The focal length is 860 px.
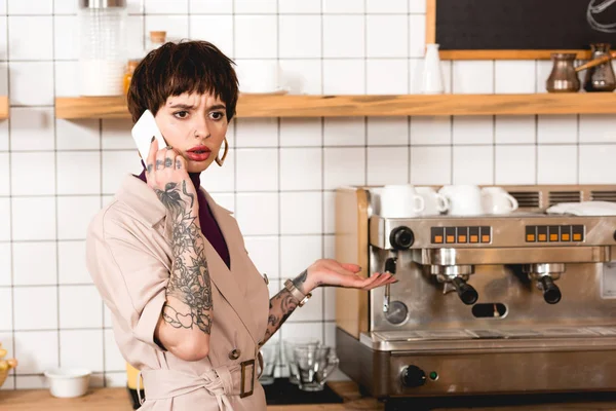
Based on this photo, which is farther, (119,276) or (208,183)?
(208,183)

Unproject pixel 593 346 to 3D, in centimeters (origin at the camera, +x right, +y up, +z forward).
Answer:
(69, -34, 207)

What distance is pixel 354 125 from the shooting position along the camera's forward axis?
2.54 meters

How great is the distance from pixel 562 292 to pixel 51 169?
145 cm

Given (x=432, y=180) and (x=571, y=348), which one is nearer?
(x=571, y=348)

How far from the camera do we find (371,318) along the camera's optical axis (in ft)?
7.16

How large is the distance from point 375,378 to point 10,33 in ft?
4.60

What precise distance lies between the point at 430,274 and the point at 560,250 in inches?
12.8

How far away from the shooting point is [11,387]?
8.04ft

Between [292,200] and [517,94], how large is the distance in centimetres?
72

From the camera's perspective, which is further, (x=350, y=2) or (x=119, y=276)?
(x=350, y=2)

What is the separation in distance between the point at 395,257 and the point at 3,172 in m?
1.14

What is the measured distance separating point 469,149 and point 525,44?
0.35 m

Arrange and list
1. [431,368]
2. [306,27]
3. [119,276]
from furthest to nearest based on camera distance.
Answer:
[306,27]
[431,368]
[119,276]

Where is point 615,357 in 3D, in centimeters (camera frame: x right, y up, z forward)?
(74, -36, 208)

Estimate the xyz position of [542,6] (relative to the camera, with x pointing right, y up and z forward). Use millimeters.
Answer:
(693, 587, 2547)

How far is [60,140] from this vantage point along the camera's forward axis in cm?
246

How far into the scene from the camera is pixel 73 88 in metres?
2.46

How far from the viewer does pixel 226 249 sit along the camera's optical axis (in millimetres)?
1604

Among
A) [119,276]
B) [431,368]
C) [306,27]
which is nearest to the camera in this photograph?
[119,276]

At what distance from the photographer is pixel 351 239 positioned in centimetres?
229

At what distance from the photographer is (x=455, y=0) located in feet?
8.26

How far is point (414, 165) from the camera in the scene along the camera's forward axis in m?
2.56
